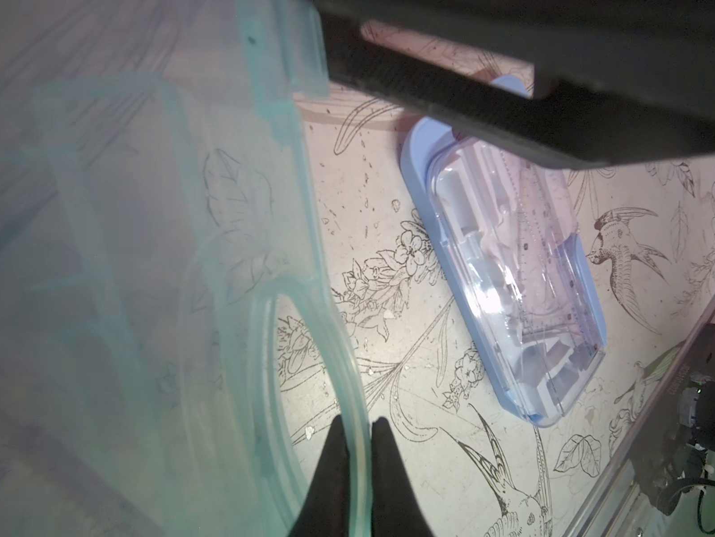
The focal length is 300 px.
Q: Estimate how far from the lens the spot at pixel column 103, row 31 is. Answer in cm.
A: 11.5 centimeters
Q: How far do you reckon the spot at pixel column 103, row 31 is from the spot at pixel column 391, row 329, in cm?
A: 17.4 centimeters
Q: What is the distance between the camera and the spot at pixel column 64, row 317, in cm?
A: 11.3 centimeters
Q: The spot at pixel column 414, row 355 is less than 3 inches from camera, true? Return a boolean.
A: False
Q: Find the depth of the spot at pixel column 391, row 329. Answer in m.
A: 0.172 meters
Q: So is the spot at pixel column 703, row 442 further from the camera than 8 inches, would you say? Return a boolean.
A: True
